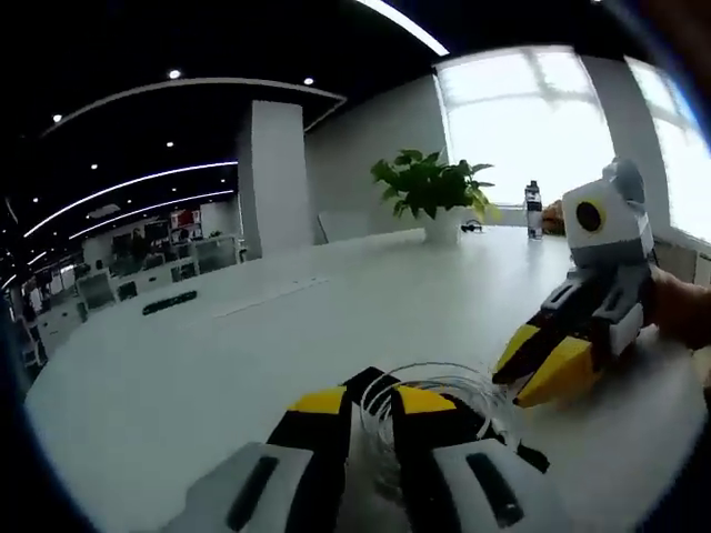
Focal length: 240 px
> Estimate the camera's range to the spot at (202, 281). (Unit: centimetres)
61 centimetres
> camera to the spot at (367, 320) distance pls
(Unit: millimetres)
264 millimetres
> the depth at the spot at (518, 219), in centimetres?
175 centimetres
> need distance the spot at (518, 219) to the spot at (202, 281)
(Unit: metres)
2.28 metres
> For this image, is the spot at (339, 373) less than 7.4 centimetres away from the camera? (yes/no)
no
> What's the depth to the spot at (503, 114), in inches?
60 inches
